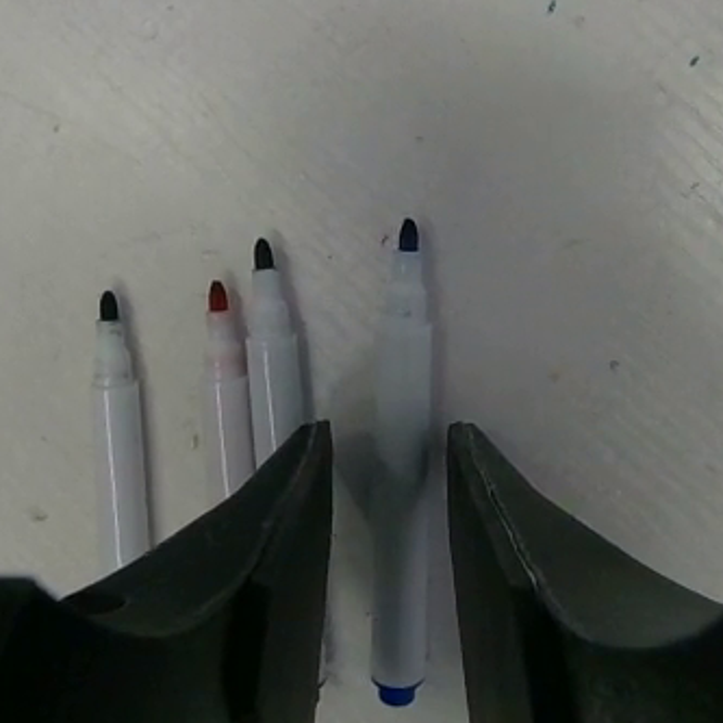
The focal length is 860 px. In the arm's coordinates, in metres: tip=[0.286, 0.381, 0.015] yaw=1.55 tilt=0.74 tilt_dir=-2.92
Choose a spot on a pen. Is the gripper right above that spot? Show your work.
Pen: pixel (404, 328)
Going straight down, the gripper lands at: (390, 403)
Gap right in the image ≈ 0.003 m
Gap up in the image ≈ 0.013 m
Image right, in the arm's axes = (cos(yaw), sin(yaw)) = (cos(1.55), sin(1.55)) = (0.021, 1.000)
Image up, in the arm's axes = (-sin(yaw), cos(yaw)) = (-1.000, 0.021)
Move = gap right * image right + gap up * image up = 0.003 * (0.021, 1.000) + 0.013 * (-1.000, 0.021) = (-0.013, 0.003) m
Goal = tip + move = (0.286, 0.381) + (-0.013, 0.003) = (0.273, 0.384) m
Length of the move = sqrt((-0.013)^2 + 0.003^2) = 0.013 m
Lined up (within 0.02 m)? 0.013 < 0.02, so yes
